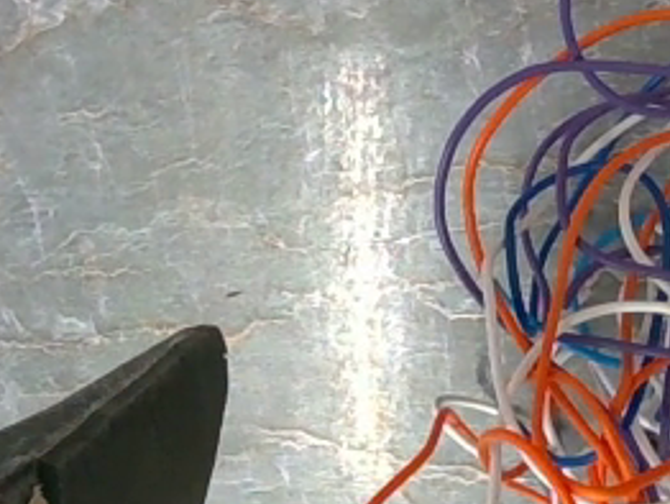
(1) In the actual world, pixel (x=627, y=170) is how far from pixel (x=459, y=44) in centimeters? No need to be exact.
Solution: 5
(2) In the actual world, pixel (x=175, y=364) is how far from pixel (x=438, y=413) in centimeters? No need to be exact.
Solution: 11
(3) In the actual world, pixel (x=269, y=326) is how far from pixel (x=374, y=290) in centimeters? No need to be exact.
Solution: 3
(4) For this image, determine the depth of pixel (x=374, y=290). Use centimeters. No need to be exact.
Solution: 23
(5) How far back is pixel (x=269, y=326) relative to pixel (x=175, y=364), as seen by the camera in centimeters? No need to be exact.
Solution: 11
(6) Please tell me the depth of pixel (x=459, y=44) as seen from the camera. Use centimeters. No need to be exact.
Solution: 22
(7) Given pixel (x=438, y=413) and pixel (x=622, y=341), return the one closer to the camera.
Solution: pixel (x=622, y=341)
